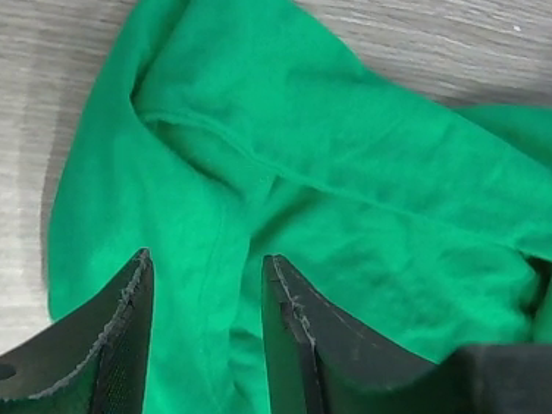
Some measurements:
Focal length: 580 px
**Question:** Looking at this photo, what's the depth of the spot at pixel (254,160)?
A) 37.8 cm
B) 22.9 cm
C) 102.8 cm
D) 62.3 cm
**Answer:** B)

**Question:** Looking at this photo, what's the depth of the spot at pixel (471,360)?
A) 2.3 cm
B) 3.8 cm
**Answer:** B)

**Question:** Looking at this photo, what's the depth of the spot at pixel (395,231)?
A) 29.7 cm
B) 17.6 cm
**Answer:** A)

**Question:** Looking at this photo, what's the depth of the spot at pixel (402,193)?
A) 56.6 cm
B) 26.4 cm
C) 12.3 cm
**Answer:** B)

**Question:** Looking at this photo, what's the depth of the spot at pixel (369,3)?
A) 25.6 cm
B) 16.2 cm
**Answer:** A)

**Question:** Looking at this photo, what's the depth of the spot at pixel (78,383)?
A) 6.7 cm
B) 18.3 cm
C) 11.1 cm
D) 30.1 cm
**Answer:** A)

